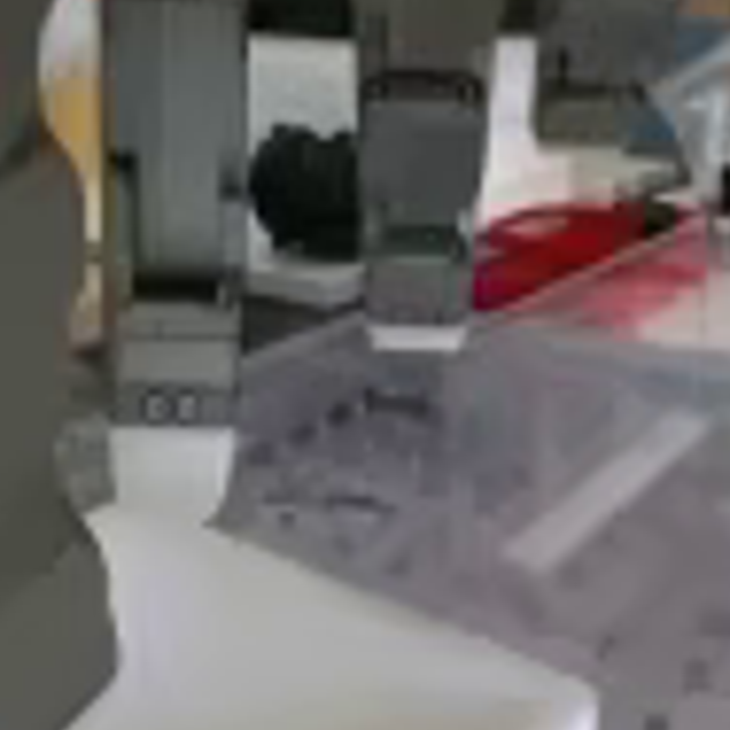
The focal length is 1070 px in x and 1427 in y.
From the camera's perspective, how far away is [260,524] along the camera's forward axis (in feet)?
1.255

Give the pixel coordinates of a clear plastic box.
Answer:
[702,477]

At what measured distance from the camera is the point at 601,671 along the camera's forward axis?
276 mm

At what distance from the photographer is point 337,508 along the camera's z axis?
0.391m

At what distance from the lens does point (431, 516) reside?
381 mm

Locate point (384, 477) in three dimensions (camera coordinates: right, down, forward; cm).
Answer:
(0.7, 3.3, 41.0)

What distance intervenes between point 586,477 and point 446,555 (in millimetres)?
69

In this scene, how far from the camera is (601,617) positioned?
0.963 ft

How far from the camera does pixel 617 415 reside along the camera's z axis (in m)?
0.292

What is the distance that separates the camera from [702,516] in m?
0.275

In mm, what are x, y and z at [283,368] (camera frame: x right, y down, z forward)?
(-39, 2, 510)

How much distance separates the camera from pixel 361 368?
515 millimetres
